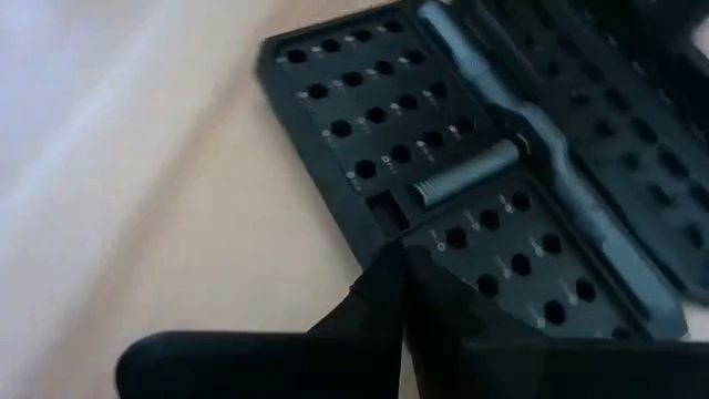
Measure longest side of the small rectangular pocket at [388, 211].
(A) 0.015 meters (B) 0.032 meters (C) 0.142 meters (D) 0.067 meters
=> (A) 0.015 meters
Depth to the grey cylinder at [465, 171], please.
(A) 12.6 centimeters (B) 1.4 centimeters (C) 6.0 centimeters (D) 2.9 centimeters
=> (A) 12.6 centimeters
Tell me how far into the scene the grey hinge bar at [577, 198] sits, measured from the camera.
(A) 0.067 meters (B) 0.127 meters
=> (B) 0.127 meters
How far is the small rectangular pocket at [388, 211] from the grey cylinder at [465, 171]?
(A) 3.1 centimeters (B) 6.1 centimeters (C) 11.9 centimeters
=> (A) 3.1 centimeters
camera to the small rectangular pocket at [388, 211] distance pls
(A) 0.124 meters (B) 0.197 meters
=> (A) 0.124 meters
